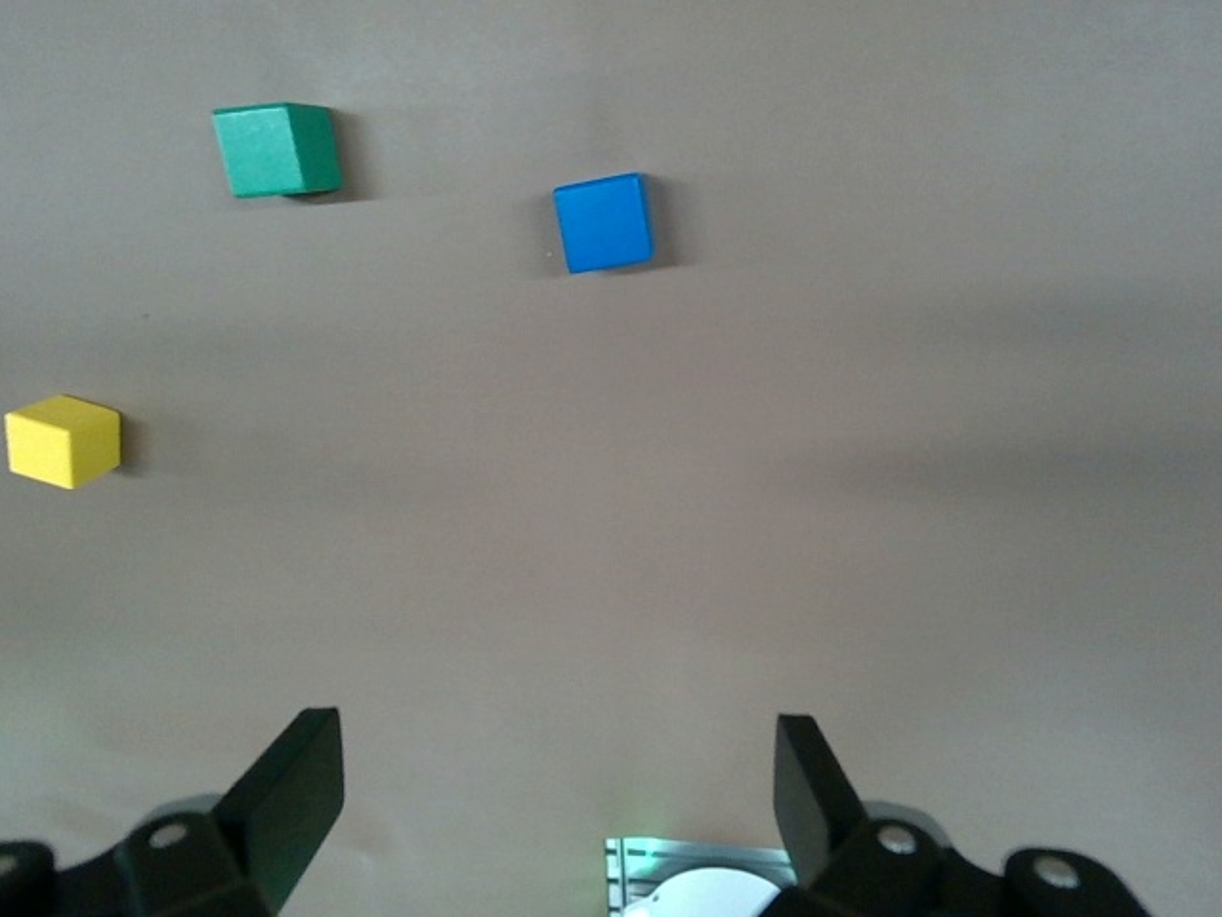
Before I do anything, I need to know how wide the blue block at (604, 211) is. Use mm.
51 millimeters

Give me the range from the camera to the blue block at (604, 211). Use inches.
16.6 inches

